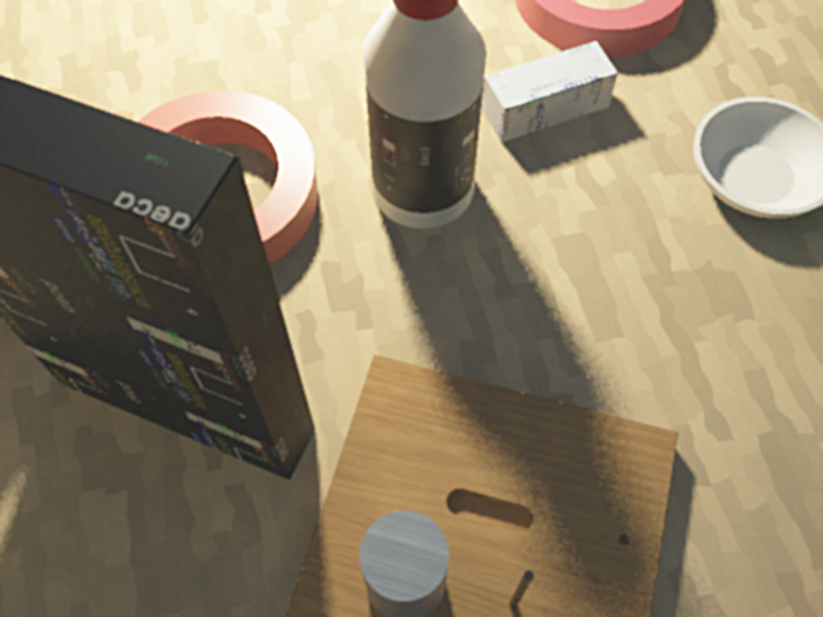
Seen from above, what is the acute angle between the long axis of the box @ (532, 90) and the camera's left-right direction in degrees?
22
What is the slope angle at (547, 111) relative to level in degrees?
90
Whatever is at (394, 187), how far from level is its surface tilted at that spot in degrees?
90
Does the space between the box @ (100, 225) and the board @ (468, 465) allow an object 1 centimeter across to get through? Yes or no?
yes
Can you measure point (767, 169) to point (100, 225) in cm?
40
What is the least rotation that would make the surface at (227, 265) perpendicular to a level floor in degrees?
0
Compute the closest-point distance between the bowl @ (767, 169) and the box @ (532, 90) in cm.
5
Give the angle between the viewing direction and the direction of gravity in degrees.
28
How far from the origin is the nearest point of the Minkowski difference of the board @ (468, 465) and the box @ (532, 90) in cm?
16
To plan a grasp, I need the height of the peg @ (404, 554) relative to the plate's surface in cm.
5
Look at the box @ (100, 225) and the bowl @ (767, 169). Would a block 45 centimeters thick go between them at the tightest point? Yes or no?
no
